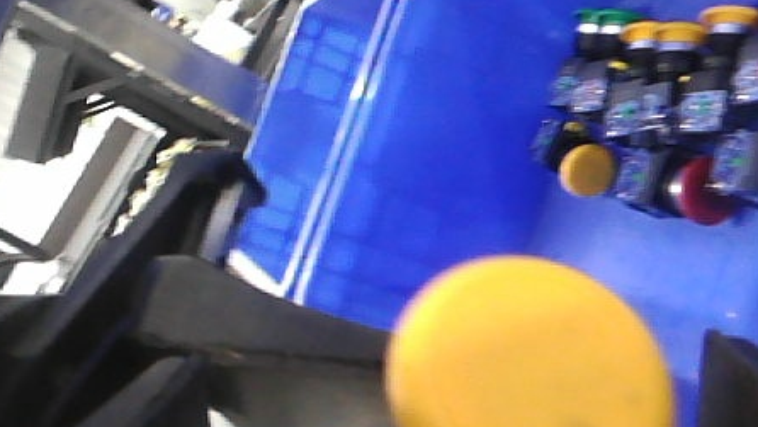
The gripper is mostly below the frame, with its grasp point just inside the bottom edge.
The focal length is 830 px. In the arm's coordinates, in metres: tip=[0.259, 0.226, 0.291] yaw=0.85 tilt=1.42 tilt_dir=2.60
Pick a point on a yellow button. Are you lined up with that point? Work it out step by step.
Yellow button: pixel (531, 385)
Where the gripper would land if it went straight down: (457, 409)
Gap right in the picture ≈ 0.009 m
Gap up in the picture ≈ 0.002 m
Picture right, in the arm's axes = (cos(yaw), sin(yaw)) = (cos(0.85), sin(0.85)) = (0.660, 0.751)
Picture up, in the arm's axes = (-sin(yaw), cos(yaw)) = (-0.751, 0.660)
Move = gap right × picture right + gap up × picture up = 0.009 × (0.660, 0.751) + 0.002 × (-0.751, 0.660) = (0.004, 0.008) m
Target = tip + move = (0.259, 0.226) + (0.004, 0.008) = (0.263, 0.234) m
Length of the move = √(0.004² + 0.008²) = 0.009 m
Lined up (within 0.02 m)? 0.009 < 0.02, so yes
